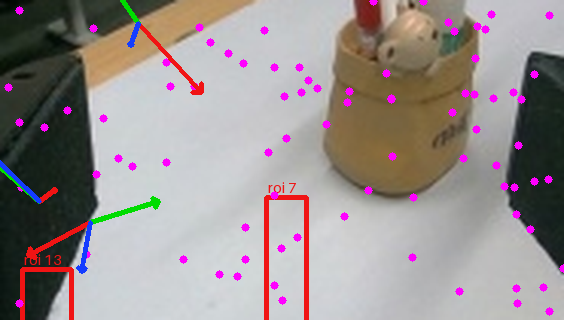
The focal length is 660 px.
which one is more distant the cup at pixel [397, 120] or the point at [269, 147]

The point at [269, 147]

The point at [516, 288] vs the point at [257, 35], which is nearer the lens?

The point at [516, 288]

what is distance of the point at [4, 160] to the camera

8.2 cm

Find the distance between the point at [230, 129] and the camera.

42.6 cm

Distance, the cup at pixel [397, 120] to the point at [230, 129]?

13.2 cm

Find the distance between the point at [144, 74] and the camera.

49.2 cm

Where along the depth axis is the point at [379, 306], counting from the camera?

30.3 cm

